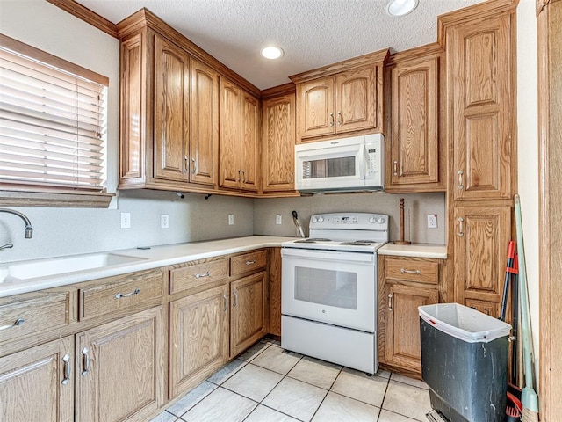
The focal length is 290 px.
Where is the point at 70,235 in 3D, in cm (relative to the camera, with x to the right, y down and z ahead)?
(-124, 14, 169)

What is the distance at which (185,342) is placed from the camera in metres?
1.73

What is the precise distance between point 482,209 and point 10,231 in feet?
8.62

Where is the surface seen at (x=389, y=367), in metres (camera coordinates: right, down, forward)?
(0.78, 1.13, 2.05)

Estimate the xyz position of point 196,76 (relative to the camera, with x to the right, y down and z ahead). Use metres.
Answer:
(-0.64, -1.02, 2.17)

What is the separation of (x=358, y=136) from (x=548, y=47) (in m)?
1.22

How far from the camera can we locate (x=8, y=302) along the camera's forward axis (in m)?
1.02

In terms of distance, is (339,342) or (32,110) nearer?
(32,110)

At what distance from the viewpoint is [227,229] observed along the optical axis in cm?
292

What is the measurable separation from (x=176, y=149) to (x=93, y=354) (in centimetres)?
131

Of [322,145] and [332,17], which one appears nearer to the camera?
[332,17]

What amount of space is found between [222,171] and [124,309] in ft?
4.50

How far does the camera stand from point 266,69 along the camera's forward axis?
2.48 metres

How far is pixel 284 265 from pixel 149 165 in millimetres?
1262

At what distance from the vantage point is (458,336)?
140 centimetres

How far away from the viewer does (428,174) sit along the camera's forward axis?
84.5 inches

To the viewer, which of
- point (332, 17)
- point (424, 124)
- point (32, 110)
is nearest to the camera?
point (32, 110)

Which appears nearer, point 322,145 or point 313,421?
point 313,421

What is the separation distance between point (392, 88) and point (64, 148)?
2.33 m

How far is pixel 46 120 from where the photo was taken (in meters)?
1.58

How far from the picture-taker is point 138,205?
2076mm

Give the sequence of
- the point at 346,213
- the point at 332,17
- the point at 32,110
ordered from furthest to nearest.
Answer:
the point at 346,213
the point at 332,17
the point at 32,110

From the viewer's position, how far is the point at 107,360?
133cm
